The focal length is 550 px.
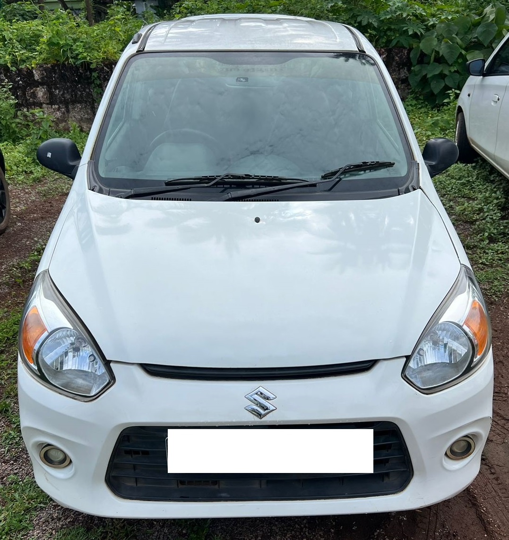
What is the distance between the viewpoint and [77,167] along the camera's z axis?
2.69 meters

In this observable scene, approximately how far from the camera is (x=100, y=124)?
2.66 m

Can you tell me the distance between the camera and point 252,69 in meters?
2.79

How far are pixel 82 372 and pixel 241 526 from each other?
902 mm

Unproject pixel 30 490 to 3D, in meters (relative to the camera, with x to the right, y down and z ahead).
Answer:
(-0.91, 0.90, 2.23)

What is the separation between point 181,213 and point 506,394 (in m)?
1.85

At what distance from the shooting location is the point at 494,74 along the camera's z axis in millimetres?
4793

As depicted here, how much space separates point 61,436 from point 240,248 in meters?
0.87

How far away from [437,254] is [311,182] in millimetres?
620

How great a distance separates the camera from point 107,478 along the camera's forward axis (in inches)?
67.4

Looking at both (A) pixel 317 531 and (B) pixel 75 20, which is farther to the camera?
(B) pixel 75 20

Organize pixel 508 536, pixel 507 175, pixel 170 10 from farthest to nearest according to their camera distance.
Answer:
pixel 170 10
pixel 507 175
pixel 508 536

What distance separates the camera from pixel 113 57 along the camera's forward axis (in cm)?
712

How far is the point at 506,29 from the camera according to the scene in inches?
283

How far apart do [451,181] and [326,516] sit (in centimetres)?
402

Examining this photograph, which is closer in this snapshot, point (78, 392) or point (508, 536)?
point (78, 392)

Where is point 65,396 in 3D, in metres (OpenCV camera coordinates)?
(-0.59, 0.39, 1.71)

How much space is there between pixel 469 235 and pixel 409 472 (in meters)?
3.00

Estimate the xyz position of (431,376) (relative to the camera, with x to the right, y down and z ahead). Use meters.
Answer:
(0.55, 0.33, 1.72)

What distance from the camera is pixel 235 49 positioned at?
2.86 m

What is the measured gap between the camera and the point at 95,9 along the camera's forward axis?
45.6ft

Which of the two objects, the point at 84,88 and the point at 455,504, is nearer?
the point at 455,504

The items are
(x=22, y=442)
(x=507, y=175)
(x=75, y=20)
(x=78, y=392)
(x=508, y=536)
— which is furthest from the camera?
(x=75, y=20)
